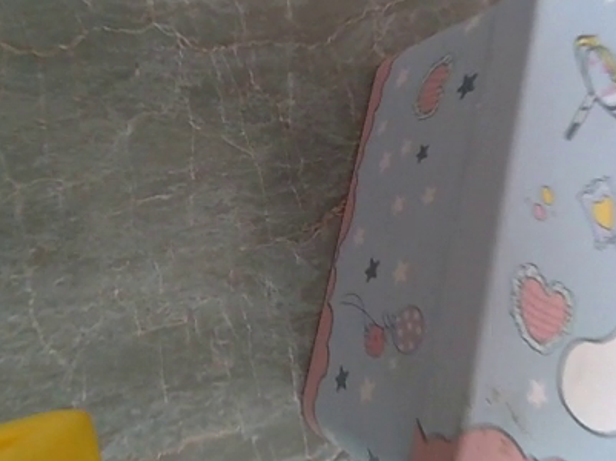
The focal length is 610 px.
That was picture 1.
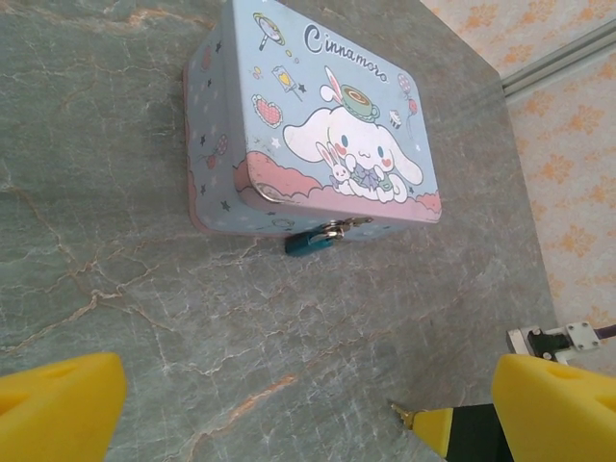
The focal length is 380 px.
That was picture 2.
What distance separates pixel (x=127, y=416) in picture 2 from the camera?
~187mm
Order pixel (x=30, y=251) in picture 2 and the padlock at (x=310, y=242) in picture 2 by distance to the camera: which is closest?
pixel (x=30, y=251) in picture 2
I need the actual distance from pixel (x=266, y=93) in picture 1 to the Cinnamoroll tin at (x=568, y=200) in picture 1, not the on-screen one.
~93mm
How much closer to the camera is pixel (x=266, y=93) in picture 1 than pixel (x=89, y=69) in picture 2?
40mm
